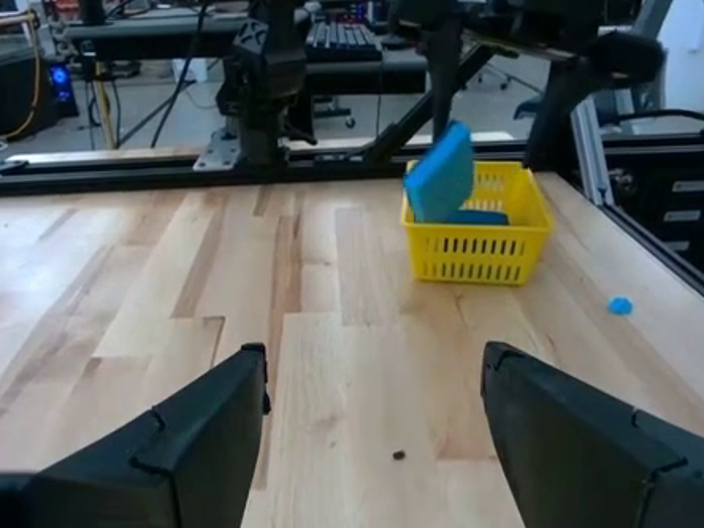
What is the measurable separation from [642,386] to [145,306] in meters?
0.353

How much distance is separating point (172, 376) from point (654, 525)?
311mm

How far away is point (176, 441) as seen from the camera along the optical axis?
6.4 centimetres

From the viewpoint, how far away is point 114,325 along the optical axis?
378mm

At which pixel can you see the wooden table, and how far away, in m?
(56, 316), 0.390 m

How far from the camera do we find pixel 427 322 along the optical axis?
0.374 metres

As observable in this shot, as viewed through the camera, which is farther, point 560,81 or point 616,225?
point 616,225

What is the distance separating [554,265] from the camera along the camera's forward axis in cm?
44.3

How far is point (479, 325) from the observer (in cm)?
37.1

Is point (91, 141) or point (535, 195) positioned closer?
point (535, 195)

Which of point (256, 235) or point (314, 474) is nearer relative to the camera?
point (314, 474)

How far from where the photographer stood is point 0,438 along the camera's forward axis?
0.282 meters

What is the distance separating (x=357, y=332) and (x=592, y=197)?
1.117ft

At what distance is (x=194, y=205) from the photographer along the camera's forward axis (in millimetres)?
575

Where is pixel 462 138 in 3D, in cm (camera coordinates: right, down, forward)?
(8.8, -10.0, 41.6)

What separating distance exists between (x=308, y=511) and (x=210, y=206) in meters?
0.399

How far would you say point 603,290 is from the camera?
0.409 meters

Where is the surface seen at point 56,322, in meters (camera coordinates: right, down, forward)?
(-0.227, 0.045, 0.381)
